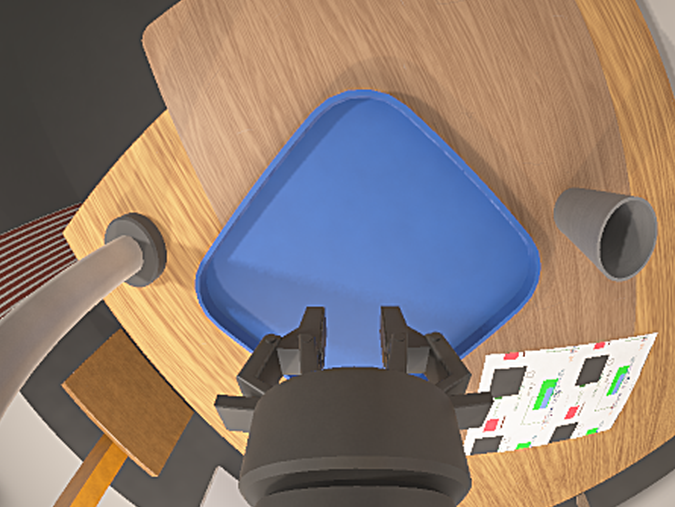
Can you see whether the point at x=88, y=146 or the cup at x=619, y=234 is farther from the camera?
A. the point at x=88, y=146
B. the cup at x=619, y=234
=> A
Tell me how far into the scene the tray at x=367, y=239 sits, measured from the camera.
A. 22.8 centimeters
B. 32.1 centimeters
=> B
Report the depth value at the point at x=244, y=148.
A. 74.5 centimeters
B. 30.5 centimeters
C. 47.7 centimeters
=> B
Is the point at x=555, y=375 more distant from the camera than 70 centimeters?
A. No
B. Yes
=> A
